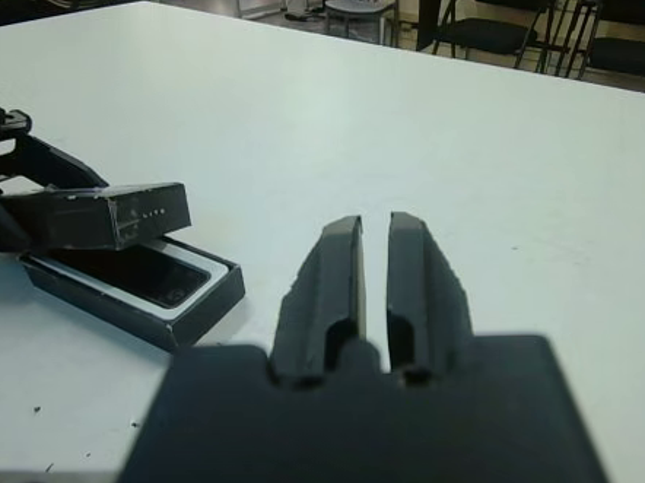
1. What's the camera depth reading for the box at (186, 313)?
[A] 12.8 cm
[B] 55.0 cm
[C] 33.8 cm
[D] 20.8 cm
[D] 20.8 cm
2. I'd like the distance from the camera to the lid at (98, 216).
[A] 30.9 cm
[B] 22.1 cm
[C] 43.4 cm
[B] 22.1 cm
3. How big is the depth gap between pixel (407, 35) and pixel (67, 310)?
[A] 448.4 cm
[B] 803.8 cm
[C] 1440.6 cm
[D] 250.2 cm
[D] 250.2 cm
4. How far do you reckon the box at (186, 313) is from pixel (613, 180)?
[A] 26.0 cm
[B] 18.5 cm
[C] 36.4 cm
[D] 51.0 cm
[C] 36.4 cm
